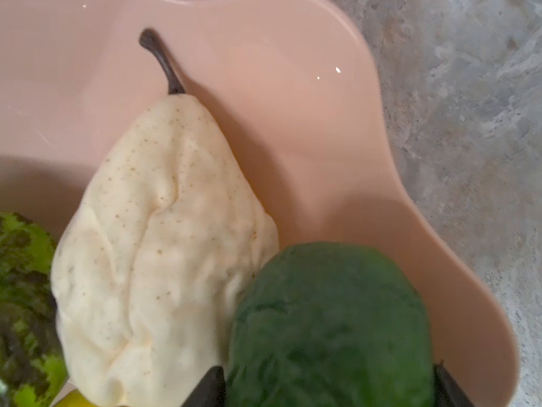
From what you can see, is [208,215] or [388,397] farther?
[208,215]

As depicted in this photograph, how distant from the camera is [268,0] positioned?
90mm

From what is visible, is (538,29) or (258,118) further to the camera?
(538,29)

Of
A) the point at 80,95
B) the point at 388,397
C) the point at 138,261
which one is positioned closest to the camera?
the point at 388,397

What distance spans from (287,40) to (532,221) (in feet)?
0.46

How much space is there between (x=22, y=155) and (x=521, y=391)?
23.5 centimetres

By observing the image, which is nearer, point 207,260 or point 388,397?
point 388,397

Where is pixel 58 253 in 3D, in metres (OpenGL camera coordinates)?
(-0.056, -0.012, -0.107)

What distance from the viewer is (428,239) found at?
10.1 cm

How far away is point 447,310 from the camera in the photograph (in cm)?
9.9

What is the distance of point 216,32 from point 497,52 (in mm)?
125

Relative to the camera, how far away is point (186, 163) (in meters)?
0.11

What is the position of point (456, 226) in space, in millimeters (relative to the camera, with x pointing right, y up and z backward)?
(86, -11, -154)

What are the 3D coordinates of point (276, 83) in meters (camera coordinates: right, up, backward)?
(0.002, 0.034, -0.105)

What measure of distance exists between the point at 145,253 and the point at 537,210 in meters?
0.16

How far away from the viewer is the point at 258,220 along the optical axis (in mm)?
113

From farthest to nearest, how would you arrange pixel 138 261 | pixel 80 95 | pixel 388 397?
1. pixel 80 95
2. pixel 138 261
3. pixel 388 397

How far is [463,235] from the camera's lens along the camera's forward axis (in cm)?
15.4

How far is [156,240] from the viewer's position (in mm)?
100

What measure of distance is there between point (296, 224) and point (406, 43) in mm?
90

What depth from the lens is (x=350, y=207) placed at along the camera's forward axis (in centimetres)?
11.9

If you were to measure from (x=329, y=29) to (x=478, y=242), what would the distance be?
0.12 m

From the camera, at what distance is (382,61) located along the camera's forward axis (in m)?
0.15
